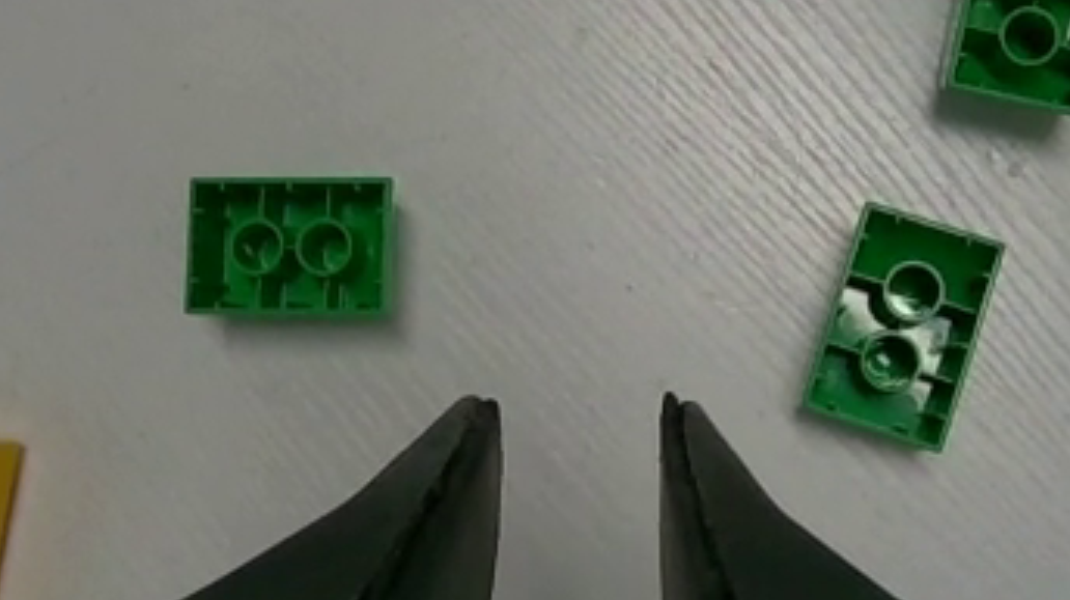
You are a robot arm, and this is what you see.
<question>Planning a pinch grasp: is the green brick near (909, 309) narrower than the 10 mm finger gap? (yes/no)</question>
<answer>No.</answer>
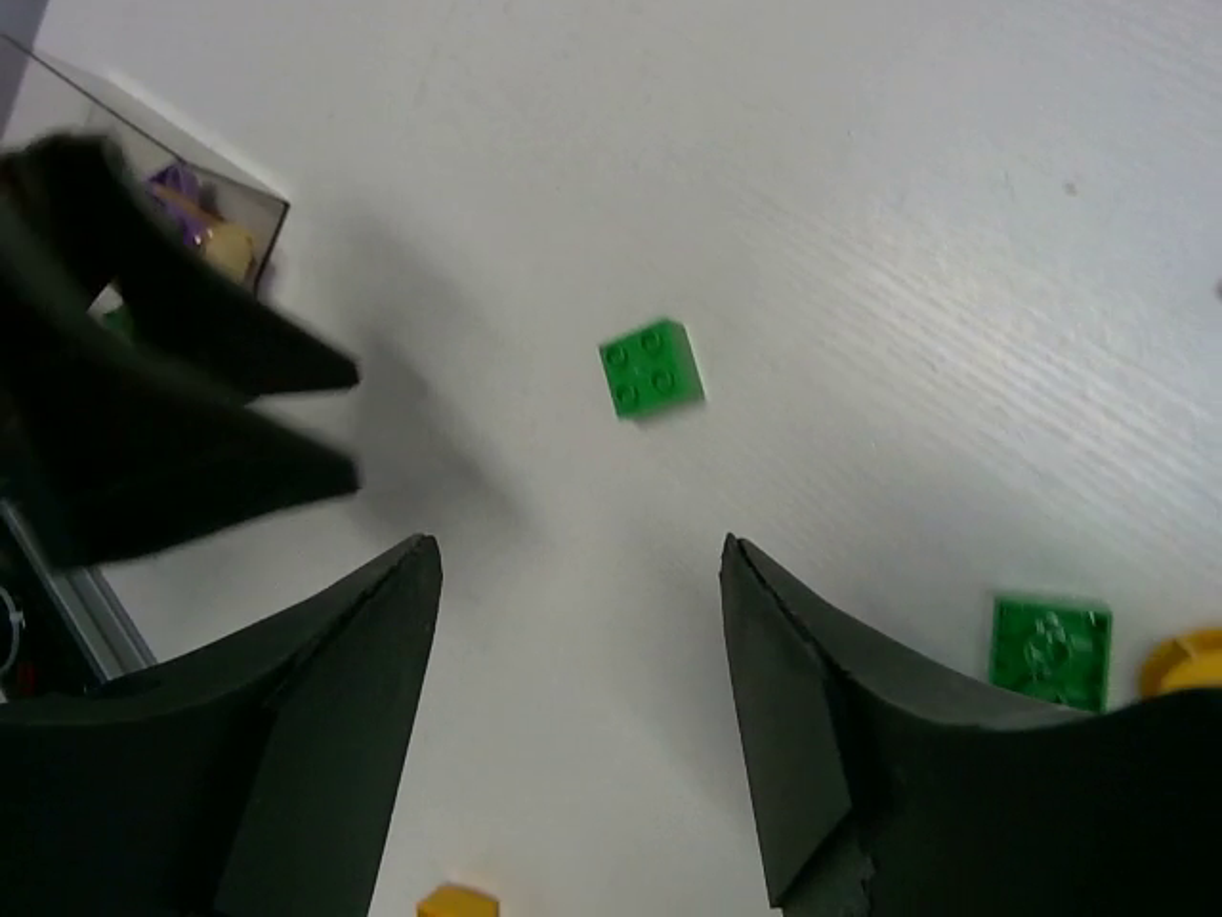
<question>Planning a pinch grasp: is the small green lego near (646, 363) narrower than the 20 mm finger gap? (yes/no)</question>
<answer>No.</answer>
